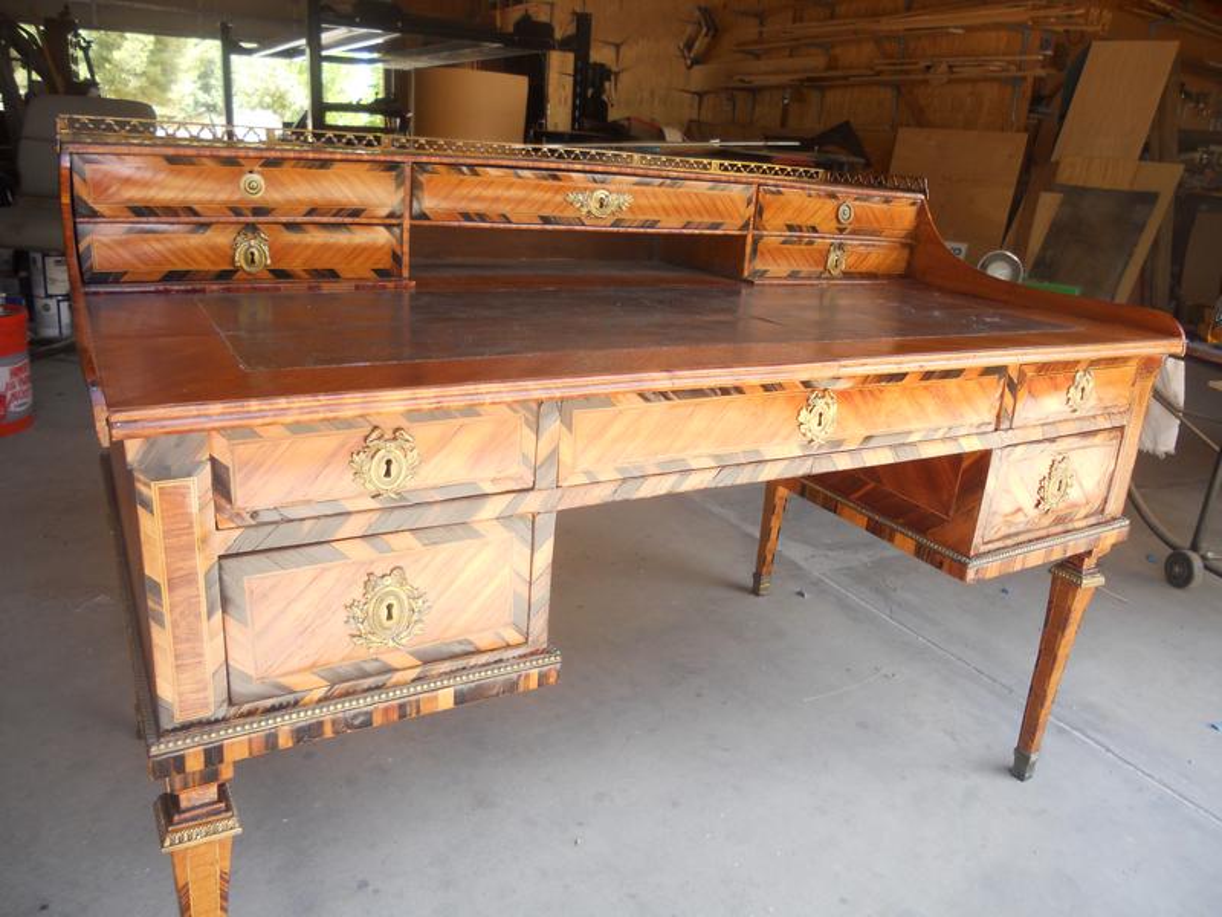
Input: What distance separates the brass beaded trim at pixel (429, 145) from the camera? I need it in meters.
Output: 2.12
Input: does the tapered desk leg at pixel (1054, 651) sit further than 5.8 m away from the lens
Output: Nope.
Input: What depth does the camera see the desk top at? I need it in meters.
Output: 1.74
Input: What is the distance between the camera and the small drawer at pixel (764, 424)? I need it in meters.
Output: 1.79
